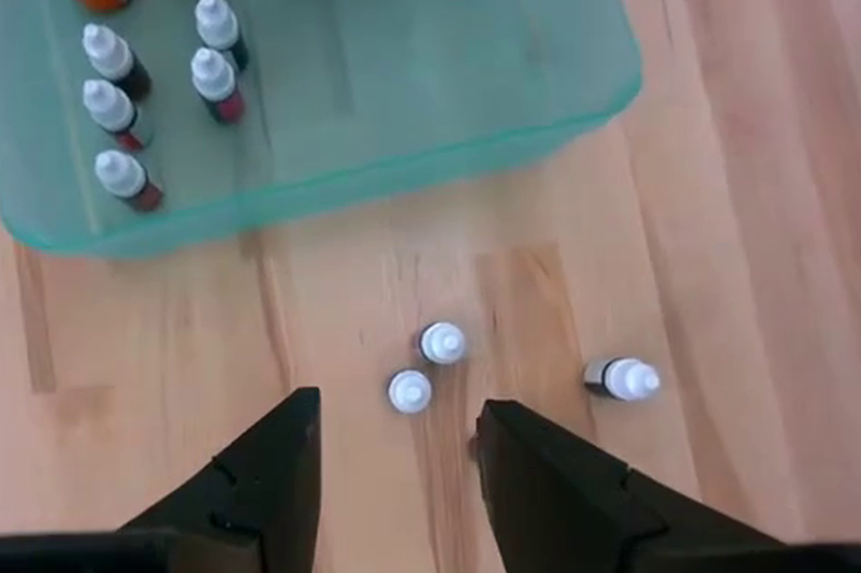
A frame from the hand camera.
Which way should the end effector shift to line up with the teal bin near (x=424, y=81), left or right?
right
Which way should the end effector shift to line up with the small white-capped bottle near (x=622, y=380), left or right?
right
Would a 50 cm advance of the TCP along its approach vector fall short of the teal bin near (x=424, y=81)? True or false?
false
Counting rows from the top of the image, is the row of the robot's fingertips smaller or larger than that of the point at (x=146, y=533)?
smaller
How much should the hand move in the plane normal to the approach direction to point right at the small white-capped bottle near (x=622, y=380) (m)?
right by 0.102 m / down by 0.055 m
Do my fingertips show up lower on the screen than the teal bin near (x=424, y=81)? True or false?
true
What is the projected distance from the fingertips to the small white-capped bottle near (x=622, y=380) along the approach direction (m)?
roughly 0.126 m
